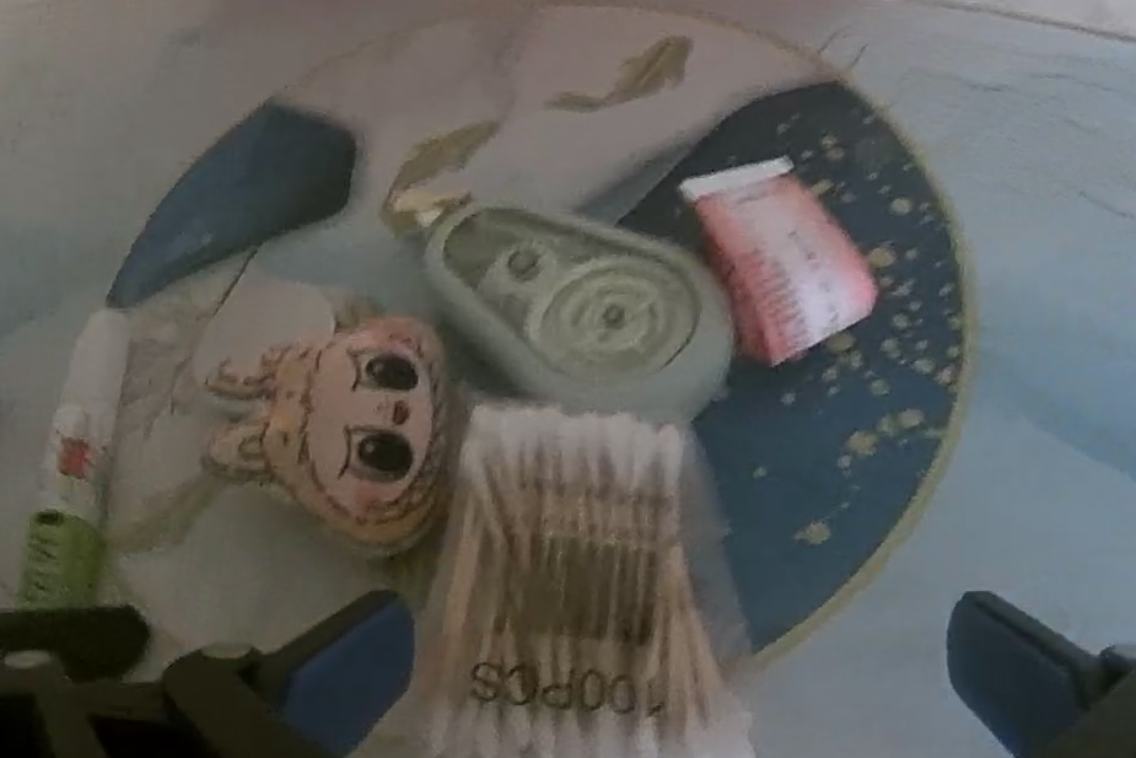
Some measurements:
Q: What gripper opening do I need for the pink packet?
(A) 1.4 cm (B) 13.4 cm (C) 6.3 cm (D) 3.0 cm
A: D
Q: What's farther from the viewpoint: the swab pack or the tape roller?
(A) the tape roller (B) the swab pack
A: A
Q: The doll is how far from the camera?
(A) 17.4 cm (B) 7.9 cm (C) 3.6 cm (D) 1.6 cm
A: A
